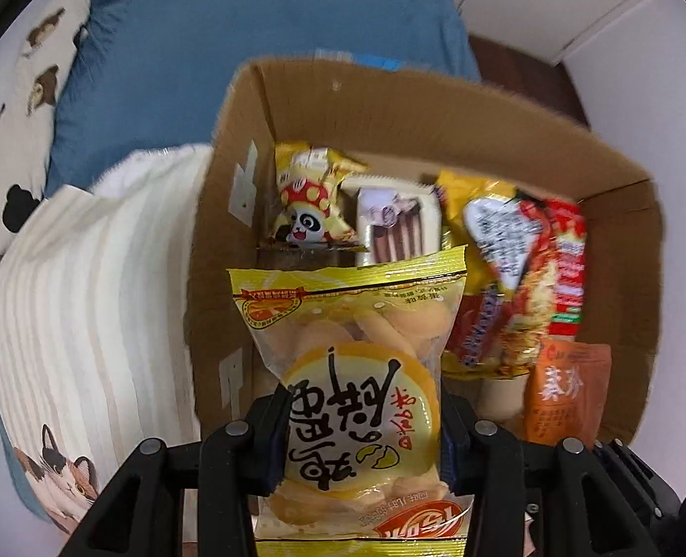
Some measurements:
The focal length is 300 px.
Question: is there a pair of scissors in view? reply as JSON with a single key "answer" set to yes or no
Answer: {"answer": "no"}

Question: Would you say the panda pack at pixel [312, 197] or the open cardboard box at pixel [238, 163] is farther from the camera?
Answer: The panda pack

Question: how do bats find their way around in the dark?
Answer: Most bats use echolocation, making high-pitched calls and listening for the echoes.

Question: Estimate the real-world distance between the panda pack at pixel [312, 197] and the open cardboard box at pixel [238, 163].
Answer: 5.3 centimetres

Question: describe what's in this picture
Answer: A black gripper holds a clear and yellow snack bag over an open cardboard box with several other colourful packets in it, next to some blue and striped bedding.

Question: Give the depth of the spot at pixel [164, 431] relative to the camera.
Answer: 22.4 centimetres

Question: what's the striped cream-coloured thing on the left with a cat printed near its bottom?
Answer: It looks like a soft piece of bedding, such as a pillow or blanket.

